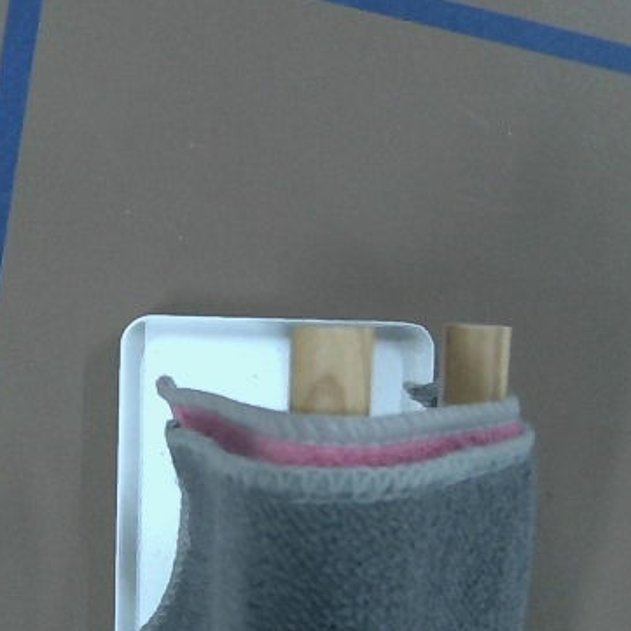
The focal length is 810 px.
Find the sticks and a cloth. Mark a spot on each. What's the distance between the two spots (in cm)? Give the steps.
Sticks: at (331, 369), depth ≈ 14.0 cm
Cloth: at (348, 616), depth ≈ 13.7 cm
Difference in the image plane ≈ 4.2 cm
Depth difference = 14.0 - 13.7 = 0.3 cm
Distance = √(difference in the image plane² + depth difference²) = √(4.2² + 0.3²) = 4.2 cm
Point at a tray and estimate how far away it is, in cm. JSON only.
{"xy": [138, 476], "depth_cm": 27.0}
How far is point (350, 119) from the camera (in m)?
0.274
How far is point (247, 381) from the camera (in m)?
0.273
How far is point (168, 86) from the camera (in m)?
0.264
